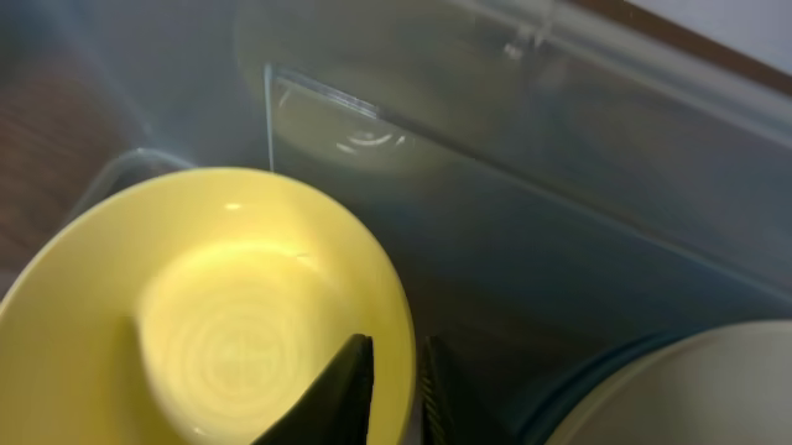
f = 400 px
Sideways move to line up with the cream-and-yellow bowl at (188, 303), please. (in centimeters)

left: 6.1 cm

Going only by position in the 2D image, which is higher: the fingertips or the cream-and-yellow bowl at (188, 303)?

the cream-and-yellow bowl at (188, 303)

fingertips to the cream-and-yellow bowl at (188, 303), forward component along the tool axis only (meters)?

0.027 m

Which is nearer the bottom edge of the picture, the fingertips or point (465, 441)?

point (465, 441)

